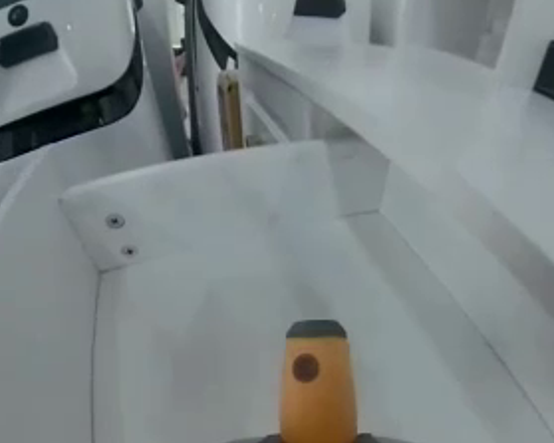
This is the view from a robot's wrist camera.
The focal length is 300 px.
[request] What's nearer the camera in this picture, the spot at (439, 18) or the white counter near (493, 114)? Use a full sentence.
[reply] Comparing the spot at (439, 18) and the white counter near (493, 114), the smaller distance from the camera belongs to the white counter near (493, 114).
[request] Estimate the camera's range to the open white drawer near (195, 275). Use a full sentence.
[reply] From the viewpoint of this photo, the open white drawer near (195, 275) is 25.5 centimeters away.
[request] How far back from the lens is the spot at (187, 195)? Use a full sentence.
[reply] Relative to the camera, the spot at (187, 195) sits at a depth of 25.2 centimeters.
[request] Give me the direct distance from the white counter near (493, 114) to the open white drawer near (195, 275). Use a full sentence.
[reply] The 3D distance between the white counter near (493, 114) and the open white drawer near (195, 275) comes to 29.5 centimeters.
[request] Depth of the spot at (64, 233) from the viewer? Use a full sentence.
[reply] The picture puts the spot at (64, 233) at a depth of 21.8 centimeters.
